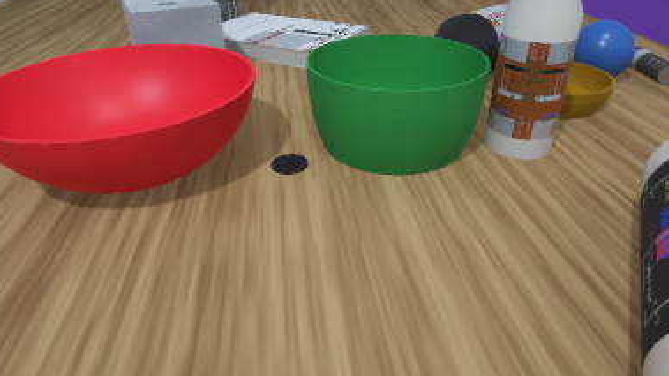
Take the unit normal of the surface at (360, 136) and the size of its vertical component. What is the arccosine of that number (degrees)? 82 deg.
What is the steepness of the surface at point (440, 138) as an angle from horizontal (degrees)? 81 deg.
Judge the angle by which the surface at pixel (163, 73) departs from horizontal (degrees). 64 deg.
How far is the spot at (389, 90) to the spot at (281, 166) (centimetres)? 9.4 cm.
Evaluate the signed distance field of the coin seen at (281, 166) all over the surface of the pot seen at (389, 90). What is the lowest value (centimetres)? 1.6 cm.
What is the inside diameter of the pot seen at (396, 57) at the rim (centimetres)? 12.2 cm.
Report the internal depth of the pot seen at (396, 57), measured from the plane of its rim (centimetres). 5.5 cm.
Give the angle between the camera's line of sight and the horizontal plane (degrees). 33 deg.
